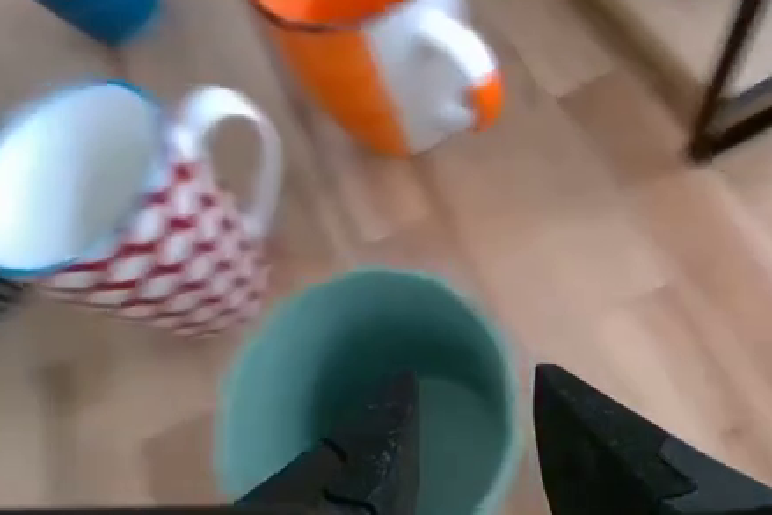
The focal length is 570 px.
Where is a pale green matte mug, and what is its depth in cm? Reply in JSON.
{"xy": [378, 324], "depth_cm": 20.2}
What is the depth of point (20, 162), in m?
0.225
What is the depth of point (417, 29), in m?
0.218
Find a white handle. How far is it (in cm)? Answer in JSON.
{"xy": [445, 34], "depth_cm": 21.9}
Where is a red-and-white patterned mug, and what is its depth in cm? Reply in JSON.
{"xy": [94, 213], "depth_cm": 24.5}
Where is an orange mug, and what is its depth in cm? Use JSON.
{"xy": [391, 62], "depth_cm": 22.6}
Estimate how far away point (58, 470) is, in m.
0.279
